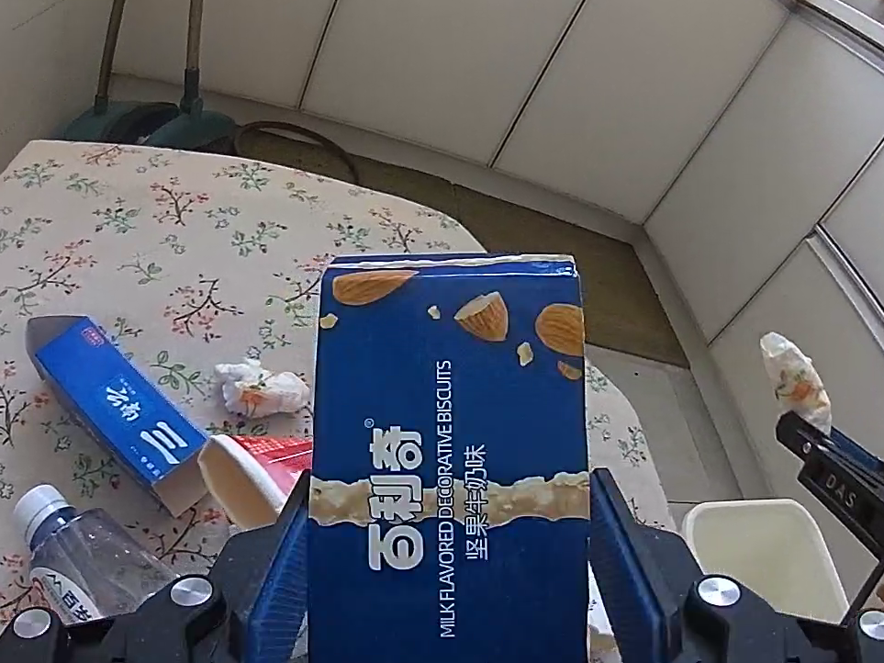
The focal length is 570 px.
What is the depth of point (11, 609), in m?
0.19
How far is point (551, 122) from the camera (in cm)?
105.2
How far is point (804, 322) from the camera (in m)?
0.81
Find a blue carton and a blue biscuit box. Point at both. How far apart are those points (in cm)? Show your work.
Blue carton: at (89, 376), depth: about 24.4 cm
Blue biscuit box: at (446, 603), depth: about 9.6 cm
Gap across the image: about 18.8 cm
Depth gap = 24.4 - 9.6 = 14.8 cm
Distance = sqrt(gap across the image^2 + depth gap^2) = sqrt(18.8^2 + 14.8^2) = 23.9 cm
